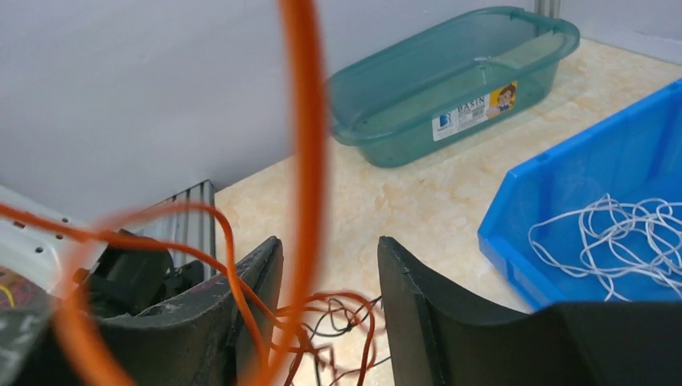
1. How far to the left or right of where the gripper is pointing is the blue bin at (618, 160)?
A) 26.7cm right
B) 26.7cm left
A
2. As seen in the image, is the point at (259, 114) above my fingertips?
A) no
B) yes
B
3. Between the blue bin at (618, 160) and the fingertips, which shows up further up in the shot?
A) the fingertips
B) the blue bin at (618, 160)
B
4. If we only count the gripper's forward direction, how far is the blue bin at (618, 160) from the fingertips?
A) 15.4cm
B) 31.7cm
A
